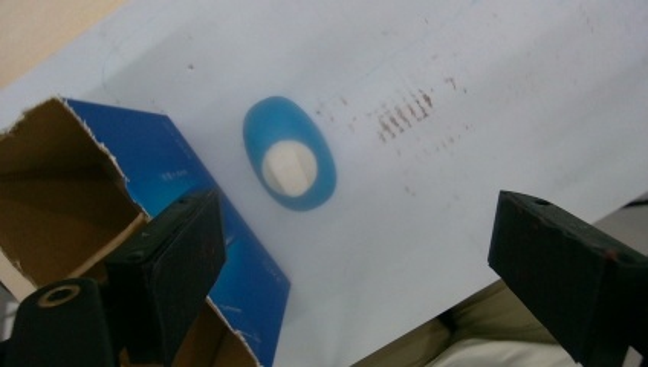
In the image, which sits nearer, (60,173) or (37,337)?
(37,337)

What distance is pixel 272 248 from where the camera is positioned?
1.307 feet

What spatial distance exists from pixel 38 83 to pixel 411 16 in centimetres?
42.0

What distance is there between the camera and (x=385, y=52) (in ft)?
1.203

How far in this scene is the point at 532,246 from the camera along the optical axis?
3.22 inches

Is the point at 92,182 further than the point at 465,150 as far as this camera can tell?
No

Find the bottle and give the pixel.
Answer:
[291,164]

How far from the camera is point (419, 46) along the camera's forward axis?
366 mm

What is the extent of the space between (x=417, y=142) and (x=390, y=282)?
0.172 metres

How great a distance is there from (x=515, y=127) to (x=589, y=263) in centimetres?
36.0

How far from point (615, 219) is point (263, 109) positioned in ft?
1.430

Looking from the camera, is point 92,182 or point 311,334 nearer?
point 92,182

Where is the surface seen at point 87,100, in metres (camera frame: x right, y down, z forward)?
(-0.264, -0.093, 0.368)

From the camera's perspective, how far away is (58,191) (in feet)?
0.961

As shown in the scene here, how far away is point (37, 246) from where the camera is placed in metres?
0.245

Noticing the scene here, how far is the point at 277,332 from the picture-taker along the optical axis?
295 millimetres

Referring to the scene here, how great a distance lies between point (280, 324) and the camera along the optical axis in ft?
1.017

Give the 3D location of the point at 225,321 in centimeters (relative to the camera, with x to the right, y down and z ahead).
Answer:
(-7.0, 10.0, 23.8)
